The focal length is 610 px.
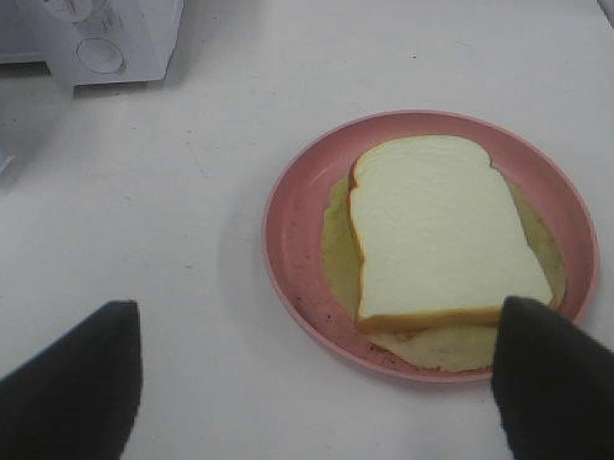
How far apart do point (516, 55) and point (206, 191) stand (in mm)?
299

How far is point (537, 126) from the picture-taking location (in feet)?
1.583

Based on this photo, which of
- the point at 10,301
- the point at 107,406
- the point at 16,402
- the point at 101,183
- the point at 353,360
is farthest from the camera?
the point at 101,183

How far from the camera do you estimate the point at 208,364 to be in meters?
0.382

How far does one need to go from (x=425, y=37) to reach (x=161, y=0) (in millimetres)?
237

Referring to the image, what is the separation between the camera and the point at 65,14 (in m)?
0.445

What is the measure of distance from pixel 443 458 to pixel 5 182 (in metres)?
0.375

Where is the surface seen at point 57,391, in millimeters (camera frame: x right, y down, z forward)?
(-34, 22, 87)

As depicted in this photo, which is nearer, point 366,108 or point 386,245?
point 386,245

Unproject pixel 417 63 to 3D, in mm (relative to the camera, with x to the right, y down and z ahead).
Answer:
(99, -148, 537)

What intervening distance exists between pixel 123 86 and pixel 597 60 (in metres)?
0.416

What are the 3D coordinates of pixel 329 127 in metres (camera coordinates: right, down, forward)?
(0.018, -0.084, 0.496)

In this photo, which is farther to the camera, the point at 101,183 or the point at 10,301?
the point at 101,183

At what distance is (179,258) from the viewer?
429mm

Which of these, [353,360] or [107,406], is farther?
[353,360]

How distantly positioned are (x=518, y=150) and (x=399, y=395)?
19.3cm

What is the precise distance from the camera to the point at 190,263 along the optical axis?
1.398 feet

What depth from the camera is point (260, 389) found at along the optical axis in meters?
0.370

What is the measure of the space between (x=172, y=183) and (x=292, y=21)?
0.726 feet

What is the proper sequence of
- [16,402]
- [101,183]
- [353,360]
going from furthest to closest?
1. [101,183]
2. [353,360]
3. [16,402]

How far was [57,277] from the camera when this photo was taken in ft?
1.404

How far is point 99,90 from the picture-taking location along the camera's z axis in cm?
54.2

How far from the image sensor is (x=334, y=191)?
0.432 meters
